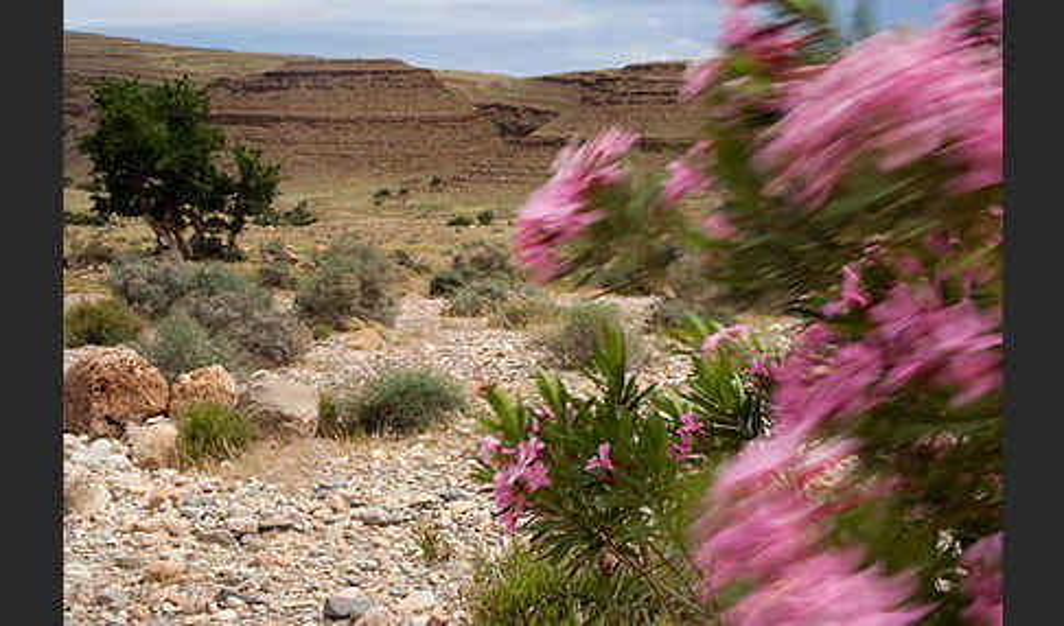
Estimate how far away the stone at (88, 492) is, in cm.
515.6
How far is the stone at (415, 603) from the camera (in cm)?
391.6
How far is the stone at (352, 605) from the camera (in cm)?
392.8
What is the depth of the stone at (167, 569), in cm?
430.1
